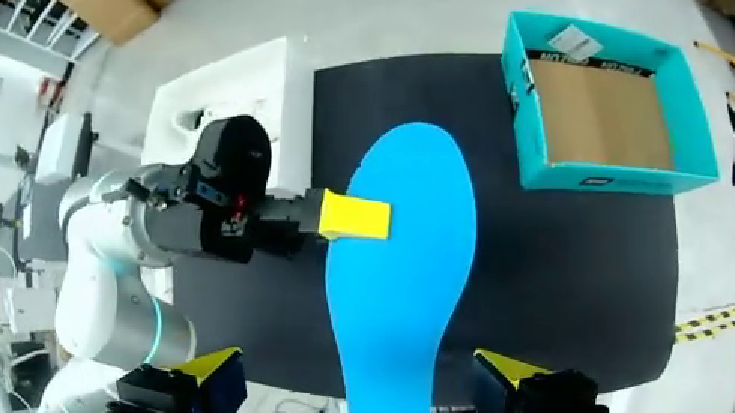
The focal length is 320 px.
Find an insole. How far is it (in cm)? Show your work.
Position in the image: (400, 295)
Edge pixels: (326, 301), (459, 301)
Apparent span = 459 - 326 = 133 px
True span ≈ 7.9 cm
Distance from the camera = focal length * true span / apparent span = 320 * 7.9 / 133 = 19.0 cm
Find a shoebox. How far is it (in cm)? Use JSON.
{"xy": [606, 107], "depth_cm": 46.2}
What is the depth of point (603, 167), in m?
0.346
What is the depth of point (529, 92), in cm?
38.8
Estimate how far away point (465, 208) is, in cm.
18.1
